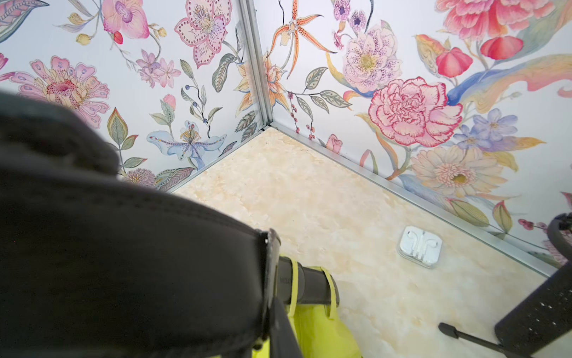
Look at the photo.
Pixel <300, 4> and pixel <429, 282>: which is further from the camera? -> pixel <300, 4>
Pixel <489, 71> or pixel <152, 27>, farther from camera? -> pixel <152, 27>
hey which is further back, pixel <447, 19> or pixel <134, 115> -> pixel <134, 115>
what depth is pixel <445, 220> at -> 49.0cm
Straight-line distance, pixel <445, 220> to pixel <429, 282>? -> 13.4cm
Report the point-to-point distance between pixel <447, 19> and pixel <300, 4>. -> 28.4cm
